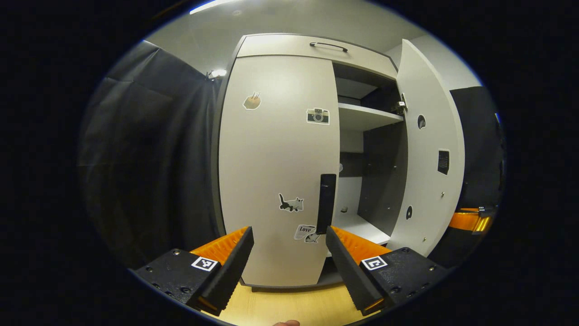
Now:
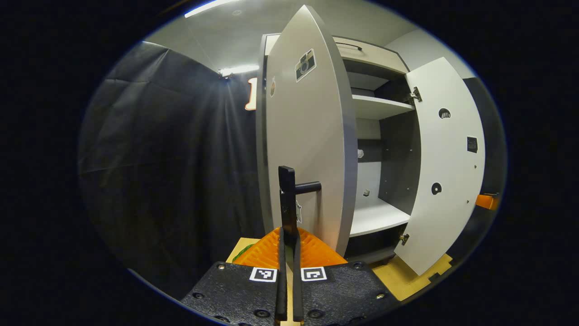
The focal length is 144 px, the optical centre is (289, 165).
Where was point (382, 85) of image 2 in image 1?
[370, 93]
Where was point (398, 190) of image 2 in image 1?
[379, 208]
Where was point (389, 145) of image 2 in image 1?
[371, 159]
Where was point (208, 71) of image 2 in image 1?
[194, 73]
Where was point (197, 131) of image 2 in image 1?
[175, 133]
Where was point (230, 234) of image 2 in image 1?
[204, 238]
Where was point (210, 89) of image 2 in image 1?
[193, 91]
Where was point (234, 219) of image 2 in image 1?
[209, 224]
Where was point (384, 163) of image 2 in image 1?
[365, 179]
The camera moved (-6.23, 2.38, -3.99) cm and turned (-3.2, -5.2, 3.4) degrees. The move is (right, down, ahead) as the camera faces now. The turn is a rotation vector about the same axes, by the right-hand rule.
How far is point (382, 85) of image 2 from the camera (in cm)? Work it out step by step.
Match in image 1: (370, 93)
Lens distortion: too large to triangulate
Estimated depth ≈ 46.5 cm
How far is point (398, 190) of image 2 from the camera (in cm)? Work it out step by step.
Match in image 1: (379, 208)
Lens distortion: too large to triangulate
Estimated depth ≈ 46.6 cm
